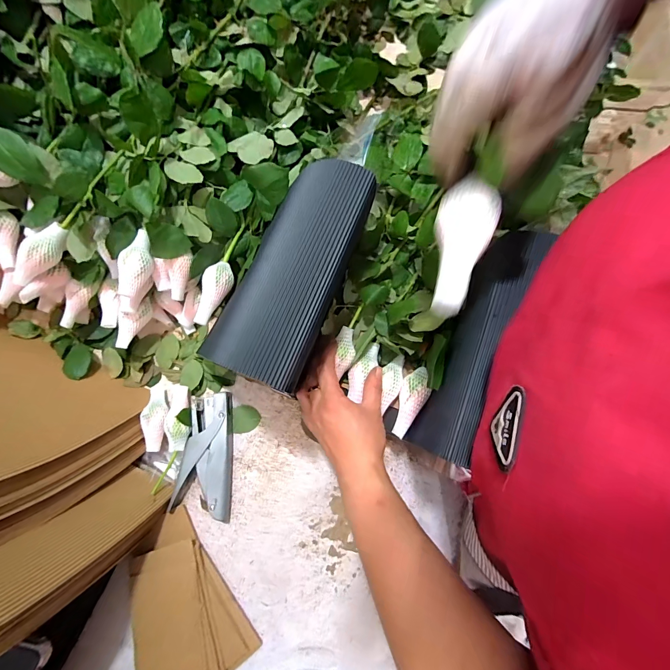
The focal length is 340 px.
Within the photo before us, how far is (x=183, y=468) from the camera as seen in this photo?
42.3cm

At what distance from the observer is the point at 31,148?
35.0cm

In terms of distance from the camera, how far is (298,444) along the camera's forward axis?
1.466 feet

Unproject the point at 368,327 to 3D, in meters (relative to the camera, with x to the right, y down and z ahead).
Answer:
(0.041, -0.009, 0.410)

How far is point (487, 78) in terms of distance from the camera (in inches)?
7.39

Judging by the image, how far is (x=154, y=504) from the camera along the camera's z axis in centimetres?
40.6

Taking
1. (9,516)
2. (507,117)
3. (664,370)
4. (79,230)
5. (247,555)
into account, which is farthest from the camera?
(247,555)

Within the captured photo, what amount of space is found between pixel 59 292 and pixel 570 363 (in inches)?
21.12

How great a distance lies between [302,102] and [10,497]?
1.879 feet

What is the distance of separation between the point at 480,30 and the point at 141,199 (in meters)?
0.341

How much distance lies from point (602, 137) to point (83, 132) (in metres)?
1.966

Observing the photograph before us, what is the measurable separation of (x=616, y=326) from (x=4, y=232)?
0.549 meters

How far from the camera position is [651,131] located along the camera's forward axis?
5.426 ft

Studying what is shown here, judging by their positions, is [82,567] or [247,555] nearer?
[82,567]

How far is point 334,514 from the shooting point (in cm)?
42.5

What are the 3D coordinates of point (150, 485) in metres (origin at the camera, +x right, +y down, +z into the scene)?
(-0.236, 0.193, 0.428)

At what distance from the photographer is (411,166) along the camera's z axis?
442 millimetres

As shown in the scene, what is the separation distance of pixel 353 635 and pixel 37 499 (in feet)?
1.214

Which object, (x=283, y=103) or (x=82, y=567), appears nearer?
(x=82, y=567)

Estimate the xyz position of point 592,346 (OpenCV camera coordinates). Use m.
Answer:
(0.115, 0.005, 0.150)

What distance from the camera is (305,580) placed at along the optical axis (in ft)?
1.352

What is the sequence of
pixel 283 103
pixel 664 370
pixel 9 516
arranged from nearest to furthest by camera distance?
pixel 664 370
pixel 9 516
pixel 283 103
